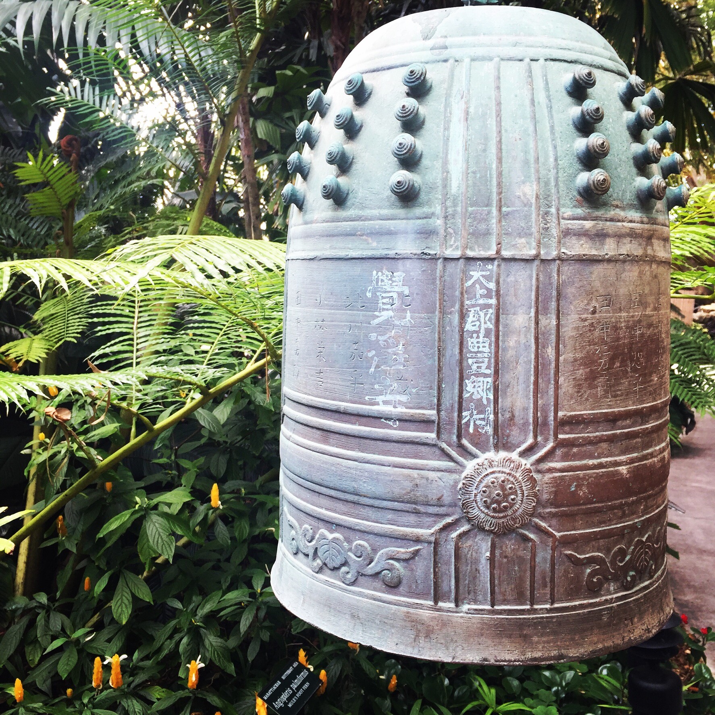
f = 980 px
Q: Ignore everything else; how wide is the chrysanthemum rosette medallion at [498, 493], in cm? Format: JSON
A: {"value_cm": 12.0}
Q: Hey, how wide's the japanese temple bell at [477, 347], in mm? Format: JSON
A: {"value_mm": 591}
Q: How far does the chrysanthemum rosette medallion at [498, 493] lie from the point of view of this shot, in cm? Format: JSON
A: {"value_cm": 148.0}
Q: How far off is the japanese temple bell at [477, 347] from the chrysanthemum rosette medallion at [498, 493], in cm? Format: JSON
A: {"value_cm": 22.2}
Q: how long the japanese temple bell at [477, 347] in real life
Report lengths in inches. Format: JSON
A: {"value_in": 40.1}
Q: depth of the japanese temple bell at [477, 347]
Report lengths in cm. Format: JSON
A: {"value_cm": 148.5}
